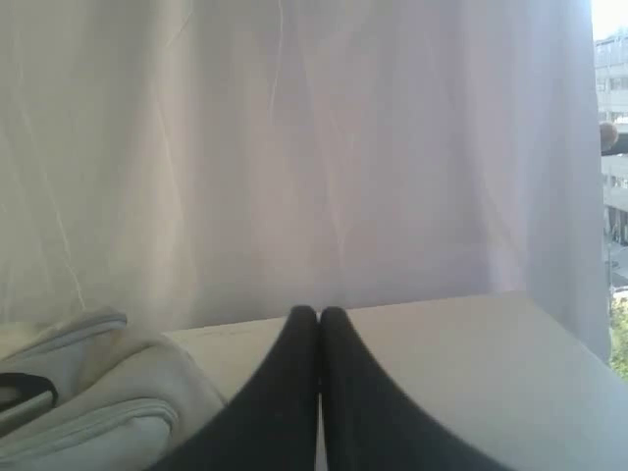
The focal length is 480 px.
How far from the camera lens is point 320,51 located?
741 millimetres

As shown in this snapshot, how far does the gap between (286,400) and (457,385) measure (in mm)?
509

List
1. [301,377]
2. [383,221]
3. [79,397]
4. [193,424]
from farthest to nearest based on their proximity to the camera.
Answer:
[383,221]
[193,424]
[79,397]
[301,377]

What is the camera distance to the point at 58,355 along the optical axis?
0.955 ft

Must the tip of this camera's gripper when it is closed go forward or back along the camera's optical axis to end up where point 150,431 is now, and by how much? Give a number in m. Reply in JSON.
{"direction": "forward", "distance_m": 0.126}

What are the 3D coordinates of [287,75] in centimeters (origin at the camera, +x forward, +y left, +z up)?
(75.1, 3.9, 21.6)

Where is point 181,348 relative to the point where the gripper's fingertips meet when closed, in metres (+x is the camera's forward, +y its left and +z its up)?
(0.181, 0.083, -0.050)

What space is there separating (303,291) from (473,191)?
1.067 ft

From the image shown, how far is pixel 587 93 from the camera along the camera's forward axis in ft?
2.33

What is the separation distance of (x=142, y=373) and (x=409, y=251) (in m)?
0.59

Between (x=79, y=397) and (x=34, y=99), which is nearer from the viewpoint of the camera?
(x=79, y=397)

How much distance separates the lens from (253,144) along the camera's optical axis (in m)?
0.78

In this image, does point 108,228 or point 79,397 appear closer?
point 79,397

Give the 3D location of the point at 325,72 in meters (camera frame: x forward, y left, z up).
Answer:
(0.747, -0.019, 0.219)

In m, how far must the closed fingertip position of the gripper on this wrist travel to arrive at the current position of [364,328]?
0.60

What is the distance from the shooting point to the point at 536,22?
714mm

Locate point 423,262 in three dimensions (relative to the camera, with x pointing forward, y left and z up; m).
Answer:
(0.808, -0.184, -0.080)

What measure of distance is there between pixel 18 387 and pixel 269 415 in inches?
9.72

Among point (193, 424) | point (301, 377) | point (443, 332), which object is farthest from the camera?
point (443, 332)

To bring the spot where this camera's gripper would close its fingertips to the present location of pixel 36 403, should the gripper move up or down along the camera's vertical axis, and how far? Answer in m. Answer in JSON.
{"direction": "down", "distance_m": 0.063}

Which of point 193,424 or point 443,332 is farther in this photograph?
point 443,332

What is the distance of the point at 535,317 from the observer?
67.0cm

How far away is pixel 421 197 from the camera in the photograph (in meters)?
0.78

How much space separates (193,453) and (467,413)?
1.590ft

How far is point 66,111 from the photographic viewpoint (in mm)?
779

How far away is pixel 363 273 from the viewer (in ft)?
2.68

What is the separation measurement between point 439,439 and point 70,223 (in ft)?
2.85
